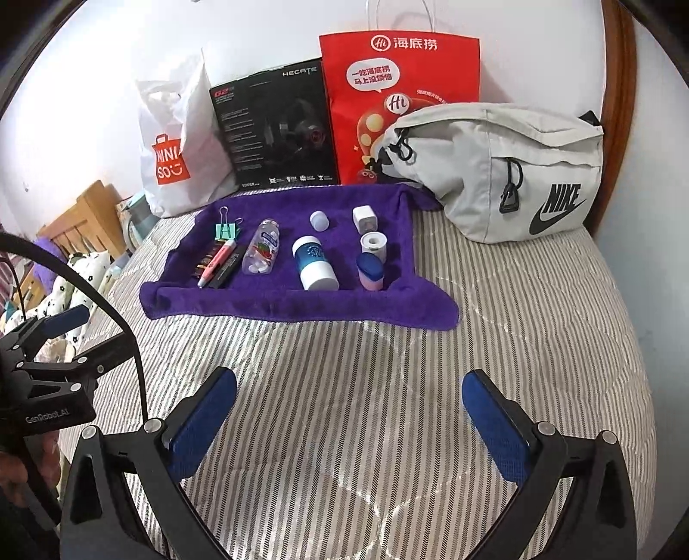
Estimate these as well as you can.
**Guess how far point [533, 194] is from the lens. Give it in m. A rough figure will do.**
Approximately 0.25 meters

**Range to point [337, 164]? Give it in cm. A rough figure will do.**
Approximately 43 centimeters

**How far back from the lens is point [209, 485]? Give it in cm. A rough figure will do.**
Approximately 17 centimeters

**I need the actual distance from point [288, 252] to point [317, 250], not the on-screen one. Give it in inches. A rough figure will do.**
Approximately 3 inches

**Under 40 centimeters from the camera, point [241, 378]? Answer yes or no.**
Yes

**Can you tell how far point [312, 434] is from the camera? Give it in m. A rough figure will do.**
Approximately 0.20 meters

